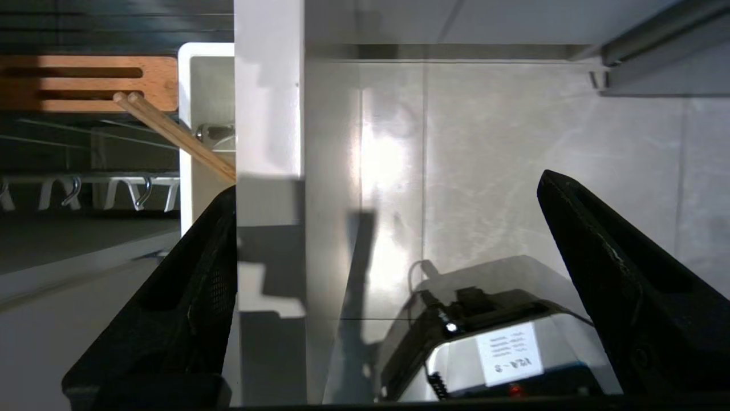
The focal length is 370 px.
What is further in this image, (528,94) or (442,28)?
(528,94)

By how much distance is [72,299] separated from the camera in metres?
0.303

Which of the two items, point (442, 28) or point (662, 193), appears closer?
point (442, 28)

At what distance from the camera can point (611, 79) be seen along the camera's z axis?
755 mm

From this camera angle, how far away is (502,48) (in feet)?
2.194

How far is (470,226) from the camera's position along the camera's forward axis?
2.752 ft

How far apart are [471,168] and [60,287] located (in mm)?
734

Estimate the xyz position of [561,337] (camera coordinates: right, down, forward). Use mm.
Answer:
(346, 216, 637)

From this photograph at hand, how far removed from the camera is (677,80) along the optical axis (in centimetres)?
64.6

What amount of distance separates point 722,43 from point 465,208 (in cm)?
47.9

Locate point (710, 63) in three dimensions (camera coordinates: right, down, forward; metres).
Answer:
(0.536, -0.230, 0.562)

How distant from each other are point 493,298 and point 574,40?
0.546m

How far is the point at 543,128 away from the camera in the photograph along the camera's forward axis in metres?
0.816

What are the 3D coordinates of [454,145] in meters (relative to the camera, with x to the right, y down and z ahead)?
(0.205, -0.147, 0.820)

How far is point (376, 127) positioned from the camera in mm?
818

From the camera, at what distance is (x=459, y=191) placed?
0.831m

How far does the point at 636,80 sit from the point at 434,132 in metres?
0.385

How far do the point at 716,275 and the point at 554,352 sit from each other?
553 millimetres

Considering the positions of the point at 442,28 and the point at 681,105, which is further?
the point at 681,105

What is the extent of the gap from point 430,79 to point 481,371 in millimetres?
591

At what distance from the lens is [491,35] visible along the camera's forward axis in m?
0.607
